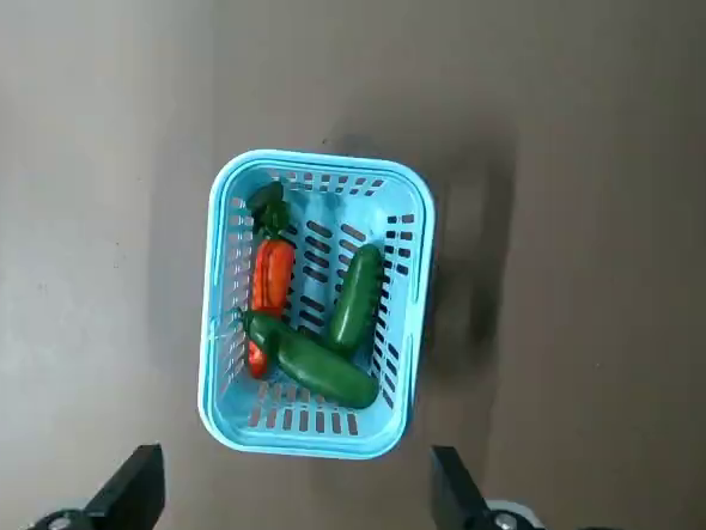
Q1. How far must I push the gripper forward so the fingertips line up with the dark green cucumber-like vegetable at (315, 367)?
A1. about 33.8 cm

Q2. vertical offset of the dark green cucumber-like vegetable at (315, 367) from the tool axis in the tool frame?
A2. down: 7.0 cm

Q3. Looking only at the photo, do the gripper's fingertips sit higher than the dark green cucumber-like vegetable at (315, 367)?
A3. nope

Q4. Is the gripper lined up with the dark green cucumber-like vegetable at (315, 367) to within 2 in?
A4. nope

